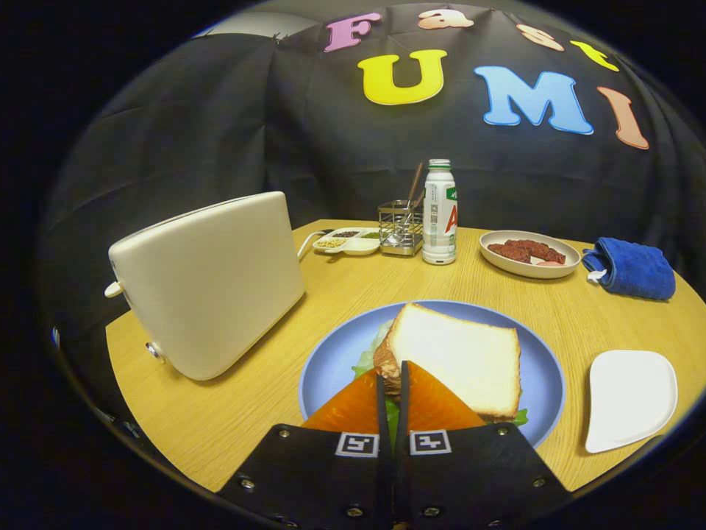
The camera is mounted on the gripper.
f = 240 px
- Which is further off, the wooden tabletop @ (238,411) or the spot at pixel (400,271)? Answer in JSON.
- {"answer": "spot at pixel (400,271)"}
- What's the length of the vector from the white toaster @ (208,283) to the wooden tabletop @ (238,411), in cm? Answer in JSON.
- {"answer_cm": 13.4}
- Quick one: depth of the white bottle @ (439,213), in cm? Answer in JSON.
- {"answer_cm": 37.1}
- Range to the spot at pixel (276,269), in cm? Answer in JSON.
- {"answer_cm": 27.4}
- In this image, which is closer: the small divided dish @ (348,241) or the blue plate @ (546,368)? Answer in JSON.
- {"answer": "blue plate"}
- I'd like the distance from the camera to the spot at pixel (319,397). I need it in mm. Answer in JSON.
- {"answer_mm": 155}
